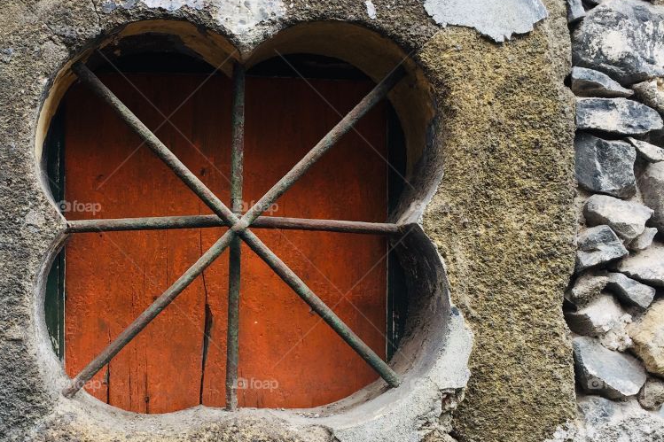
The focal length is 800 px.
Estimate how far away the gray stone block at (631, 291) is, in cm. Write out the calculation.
Opposite edges: (608, 281), (653, 301)
Physical size ≈ 12.4 cm
Apparent size = √((653 − 608)² + (301 − 281)²) = 49 px
Depth = focal length × physical size / apparent size = 800 × 12.4 / 49 = 202.4 cm
